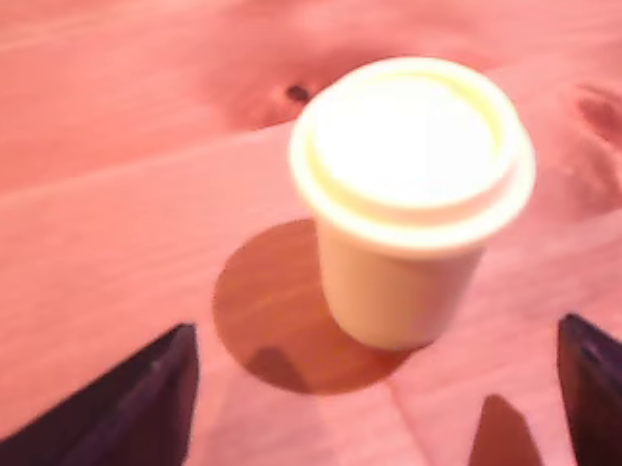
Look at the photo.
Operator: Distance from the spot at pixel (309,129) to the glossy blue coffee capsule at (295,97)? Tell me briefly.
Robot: No glossy blue coffee capsule in view, so I can't say.
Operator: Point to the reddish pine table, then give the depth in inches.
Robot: (8,70), 7.6 inches
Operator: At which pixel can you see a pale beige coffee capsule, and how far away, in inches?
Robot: (409,195), 4.5 inches
